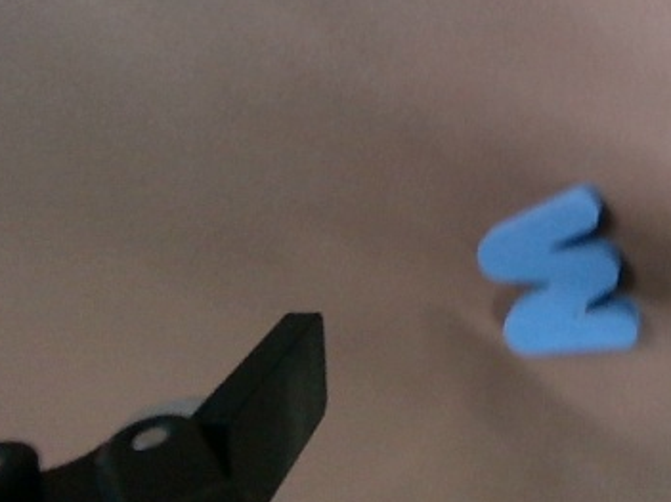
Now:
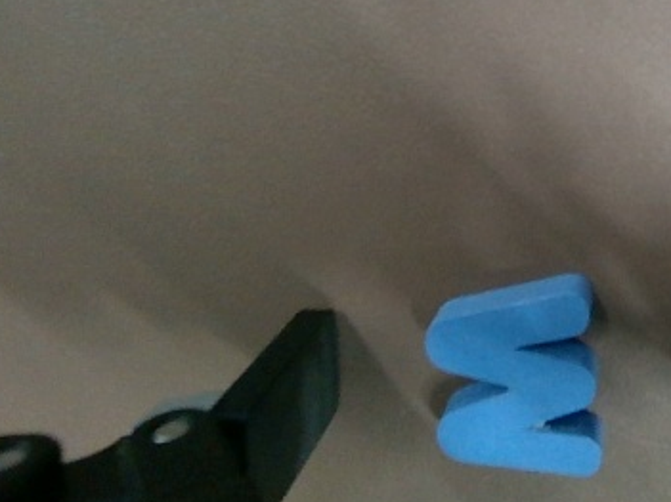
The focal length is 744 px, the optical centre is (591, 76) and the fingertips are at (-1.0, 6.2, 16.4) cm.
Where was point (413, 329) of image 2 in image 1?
[468, 255]
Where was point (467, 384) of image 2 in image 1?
[518, 288]
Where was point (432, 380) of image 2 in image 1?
[491, 293]
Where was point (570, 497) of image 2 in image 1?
[619, 370]
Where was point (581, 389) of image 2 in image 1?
[607, 272]
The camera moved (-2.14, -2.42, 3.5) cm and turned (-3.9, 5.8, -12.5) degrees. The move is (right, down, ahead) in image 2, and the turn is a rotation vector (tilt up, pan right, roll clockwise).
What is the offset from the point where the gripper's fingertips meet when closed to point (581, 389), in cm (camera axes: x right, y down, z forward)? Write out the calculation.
Match in image 1: (607, 272)
Lens distortion: small
Corrected for the turn = (607, 272) rotated by (3.9, -5.8, 12.5) degrees = (495, 211)
Disparity in y = 211 - 389 = -178 px
Pixels from centre = 211 - 76 = 135 px
Depth = (focal length · move down - pixels from centre · move ahead) / disparity = (744 · (-2.42) - 135 · 3.5) / (-178) = (-1800.48 - 472.5) / (-178) = -2272.98 / (-178) = 12.8 cm
Right of the camera = (x - centre x) · depth / focal length = (581 - 591) · 12.8 / 744 = -0.2 cm
Down from the camera = (y - centre y) · depth / focal length = (389 - 76) · 12.8 / 744 = 5.4 cm
From the fingertips = (right, down, depth) - fingertips = (-0.2, 5.4, 12.8) - (-1.0, 6.2, 16.4) = (0.8, -0.8, -3.6) cm
Between the fingers? maybe
